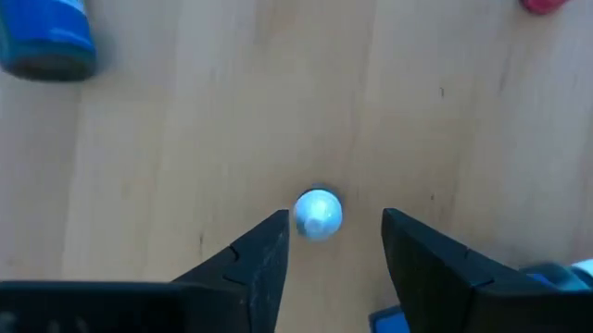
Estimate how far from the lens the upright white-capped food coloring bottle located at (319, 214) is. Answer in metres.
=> The camera is 0.10 m from the upright white-capped food coloring bottle located at (319, 214).
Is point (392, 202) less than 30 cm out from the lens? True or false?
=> true
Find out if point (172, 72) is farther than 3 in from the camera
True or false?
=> true
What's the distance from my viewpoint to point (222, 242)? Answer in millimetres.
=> It's 144 mm away.
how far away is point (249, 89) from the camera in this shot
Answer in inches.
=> The camera is 6 in from point (249, 89).
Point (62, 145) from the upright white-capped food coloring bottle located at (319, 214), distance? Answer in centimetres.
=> Looks like 14 cm.
